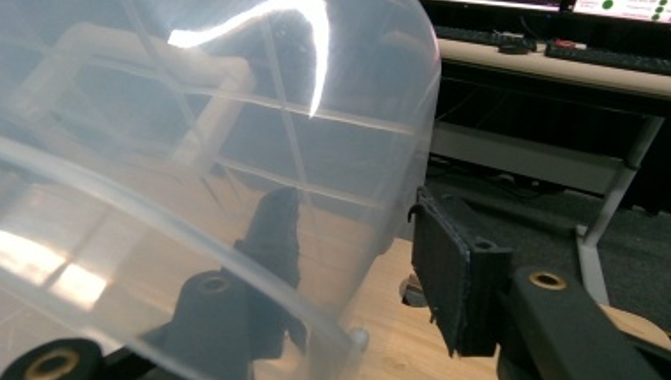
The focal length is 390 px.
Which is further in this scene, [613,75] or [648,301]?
[648,301]

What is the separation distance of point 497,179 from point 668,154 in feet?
2.316

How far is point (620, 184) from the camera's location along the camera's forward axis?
1.447 m

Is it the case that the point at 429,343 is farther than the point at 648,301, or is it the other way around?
the point at 648,301

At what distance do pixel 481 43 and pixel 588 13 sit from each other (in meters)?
0.377

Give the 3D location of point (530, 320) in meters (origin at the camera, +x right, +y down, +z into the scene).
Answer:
(0.031, 0.021, 0.062)

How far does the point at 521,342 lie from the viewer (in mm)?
67

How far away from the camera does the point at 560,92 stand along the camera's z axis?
0.963 metres

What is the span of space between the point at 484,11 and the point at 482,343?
1602mm

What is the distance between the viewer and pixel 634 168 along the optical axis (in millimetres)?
1410

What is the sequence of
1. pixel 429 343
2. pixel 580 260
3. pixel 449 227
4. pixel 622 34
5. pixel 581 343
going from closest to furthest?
1. pixel 581 343
2. pixel 449 227
3. pixel 429 343
4. pixel 622 34
5. pixel 580 260

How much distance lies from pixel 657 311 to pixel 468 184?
2.895ft

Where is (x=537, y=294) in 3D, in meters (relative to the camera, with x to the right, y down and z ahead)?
(0.034, 0.018, 0.066)

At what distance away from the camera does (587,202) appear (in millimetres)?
1913

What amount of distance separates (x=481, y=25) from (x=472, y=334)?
5.269 ft

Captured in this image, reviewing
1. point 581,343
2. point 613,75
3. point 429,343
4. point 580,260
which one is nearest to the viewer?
point 581,343

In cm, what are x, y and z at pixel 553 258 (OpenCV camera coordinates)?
(85.7, 27.1, 152.7)

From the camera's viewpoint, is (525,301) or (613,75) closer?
(525,301)

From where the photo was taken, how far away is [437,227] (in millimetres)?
88

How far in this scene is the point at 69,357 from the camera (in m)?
0.054

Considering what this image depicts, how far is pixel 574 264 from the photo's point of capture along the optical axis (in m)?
1.511

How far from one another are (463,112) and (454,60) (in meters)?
0.861

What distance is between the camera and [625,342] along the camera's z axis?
0.183 feet
